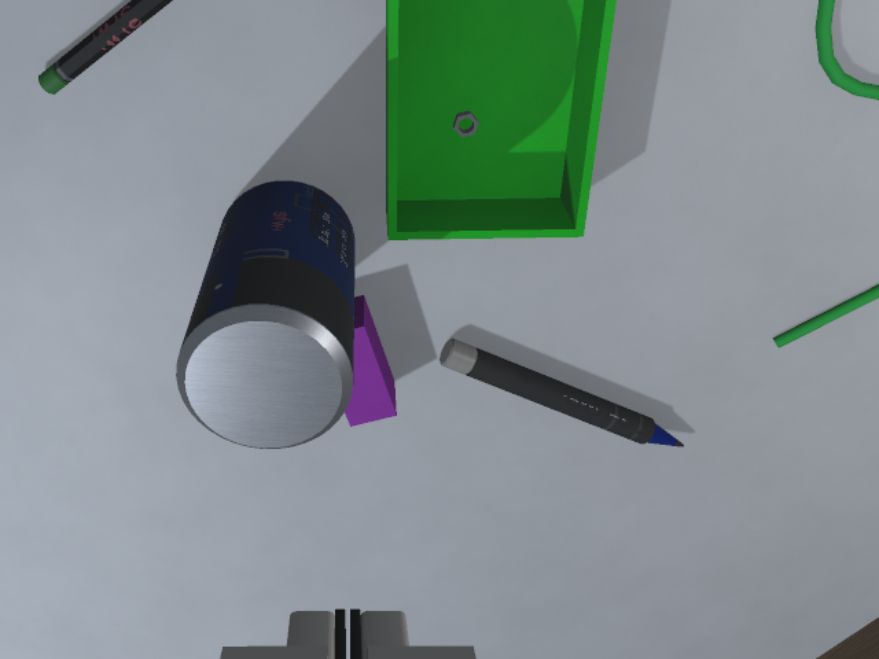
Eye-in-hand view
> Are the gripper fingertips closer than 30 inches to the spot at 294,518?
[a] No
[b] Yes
[b]
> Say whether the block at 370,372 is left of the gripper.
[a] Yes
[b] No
[b]
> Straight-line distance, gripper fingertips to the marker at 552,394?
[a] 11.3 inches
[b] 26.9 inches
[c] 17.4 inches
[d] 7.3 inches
[a]
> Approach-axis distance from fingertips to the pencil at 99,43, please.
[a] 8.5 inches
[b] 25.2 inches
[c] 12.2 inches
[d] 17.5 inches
[a]
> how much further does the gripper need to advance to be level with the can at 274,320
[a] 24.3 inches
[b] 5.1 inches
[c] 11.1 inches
[b]
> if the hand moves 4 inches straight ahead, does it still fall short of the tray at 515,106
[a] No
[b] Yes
[b]
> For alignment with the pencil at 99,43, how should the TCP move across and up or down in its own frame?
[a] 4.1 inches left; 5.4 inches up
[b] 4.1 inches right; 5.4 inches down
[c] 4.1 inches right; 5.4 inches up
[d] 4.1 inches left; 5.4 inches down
[a]
